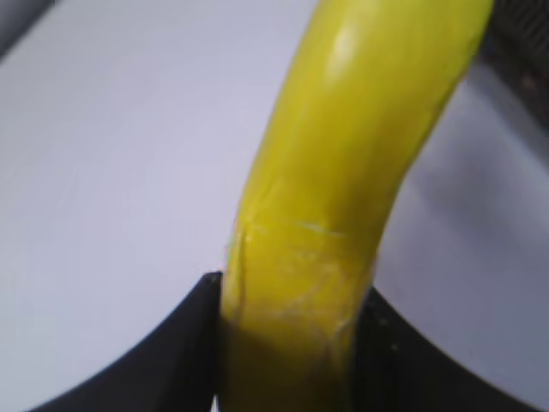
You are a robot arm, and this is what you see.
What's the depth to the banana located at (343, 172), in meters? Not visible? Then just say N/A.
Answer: approximately 0.084 metres
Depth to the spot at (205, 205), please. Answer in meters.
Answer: approximately 0.299 metres
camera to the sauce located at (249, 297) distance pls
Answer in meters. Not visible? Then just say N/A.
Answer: N/A
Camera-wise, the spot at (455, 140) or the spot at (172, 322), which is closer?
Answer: the spot at (172, 322)
